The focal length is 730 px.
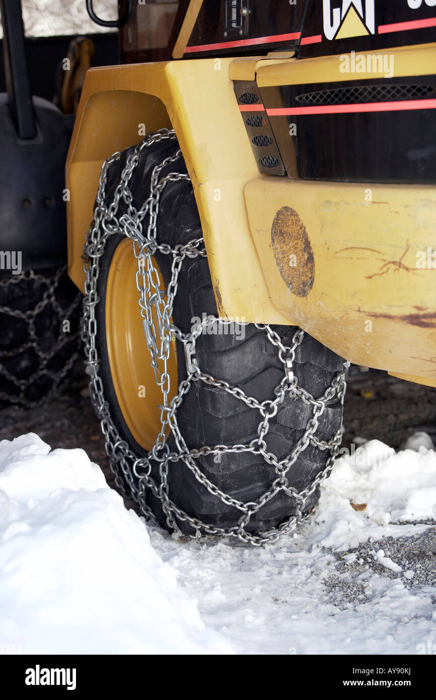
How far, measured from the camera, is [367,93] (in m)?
1.27

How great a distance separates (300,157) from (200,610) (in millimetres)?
1019

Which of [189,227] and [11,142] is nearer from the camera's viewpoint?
[189,227]

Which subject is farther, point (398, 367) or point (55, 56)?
point (55, 56)

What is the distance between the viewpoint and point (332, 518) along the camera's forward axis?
2107mm

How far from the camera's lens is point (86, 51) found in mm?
4449

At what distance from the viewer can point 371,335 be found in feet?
4.70

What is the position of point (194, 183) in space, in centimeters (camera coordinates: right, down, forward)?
(-5, -37, 162)

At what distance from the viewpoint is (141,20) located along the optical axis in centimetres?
212

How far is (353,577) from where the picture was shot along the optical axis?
1835 mm

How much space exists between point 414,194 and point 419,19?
0.92 feet

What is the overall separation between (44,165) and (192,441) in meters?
1.52

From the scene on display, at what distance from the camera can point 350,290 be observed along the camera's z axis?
1.38 metres

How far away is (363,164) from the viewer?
51.8 inches

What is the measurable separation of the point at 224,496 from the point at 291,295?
591mm

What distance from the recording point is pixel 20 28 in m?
2.72

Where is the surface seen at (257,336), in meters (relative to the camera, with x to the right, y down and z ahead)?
(0.10, -0.03, 1.78)

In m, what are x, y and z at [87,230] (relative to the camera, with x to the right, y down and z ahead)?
(-0.44, -0.40, 2.47)

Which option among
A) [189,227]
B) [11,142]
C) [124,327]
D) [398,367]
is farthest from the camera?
[11,142]

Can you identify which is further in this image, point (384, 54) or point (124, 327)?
point (124, 327)

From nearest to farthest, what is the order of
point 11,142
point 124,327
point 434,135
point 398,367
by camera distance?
1. point 434,135
2. point 398,367
3. point 124,327
4. point 11,142

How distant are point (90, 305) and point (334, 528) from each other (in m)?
1.01

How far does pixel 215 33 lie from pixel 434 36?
2.25 feet
